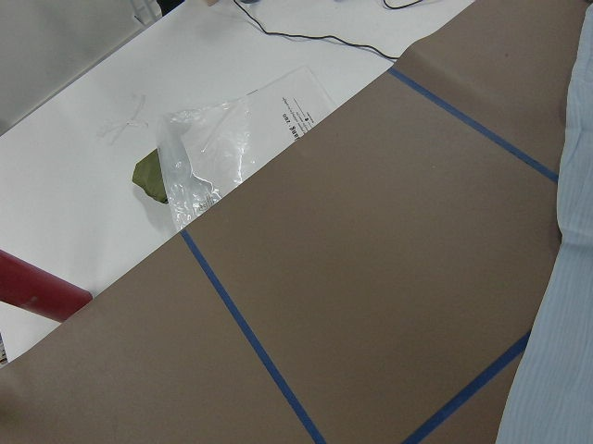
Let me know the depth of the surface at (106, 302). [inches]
24.2 inches.
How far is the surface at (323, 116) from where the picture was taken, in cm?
79.7 centimetres from the camera.
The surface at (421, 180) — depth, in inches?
Looks like 22.2 inches.
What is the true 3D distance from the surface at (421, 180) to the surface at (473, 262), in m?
It's about 0.128 metres.
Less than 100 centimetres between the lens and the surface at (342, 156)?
Yes
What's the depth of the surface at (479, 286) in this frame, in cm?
Approximately 48.2 centimetres.
